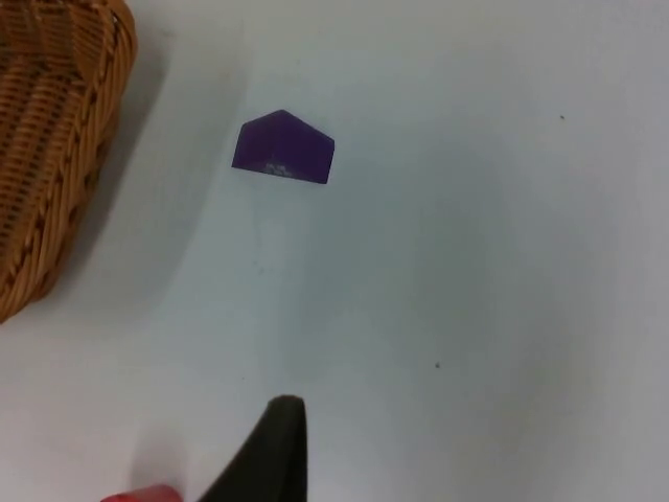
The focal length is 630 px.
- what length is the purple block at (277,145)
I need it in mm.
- About 57 mm.
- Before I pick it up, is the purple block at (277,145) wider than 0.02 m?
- Yes.
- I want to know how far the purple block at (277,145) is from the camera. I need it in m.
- Maybe 0.357 m.
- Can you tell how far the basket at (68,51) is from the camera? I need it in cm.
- Looks like 37.8 cm.
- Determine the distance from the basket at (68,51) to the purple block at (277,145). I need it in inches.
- 5.5 in or so.
